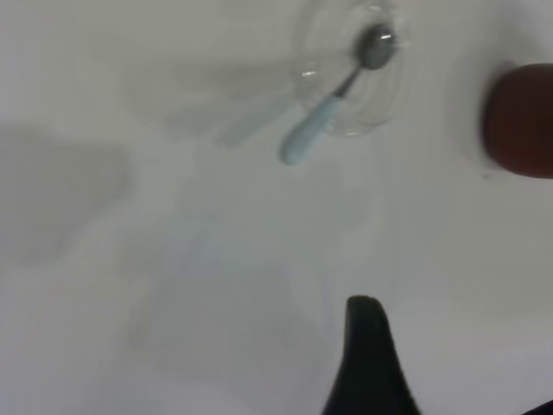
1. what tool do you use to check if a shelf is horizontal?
a spirit level
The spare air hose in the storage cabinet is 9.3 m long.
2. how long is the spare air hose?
The spare air hose is 9.3 m long.
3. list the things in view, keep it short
spoon, clear dish, reddish-brown object, black gripper finger, pale surface
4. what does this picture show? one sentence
A slightly blurry wrist-camera view of a spoon resting in a clear dish on a pale surface, with a reddish-brown object at the right and a black gripper finger at the bottom.
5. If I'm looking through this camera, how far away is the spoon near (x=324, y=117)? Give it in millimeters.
323 millimeters
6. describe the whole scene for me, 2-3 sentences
A pale, smooth surface seen from above, with a small clear dish near the top holding a spoon with a light blue handle. A dark reddish-brown rounded object is partly cut off at the right edge. A black gripper finger pokes in from the bottom, and soft shadows fall across the left side.
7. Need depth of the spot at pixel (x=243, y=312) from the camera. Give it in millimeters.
309 millimeters
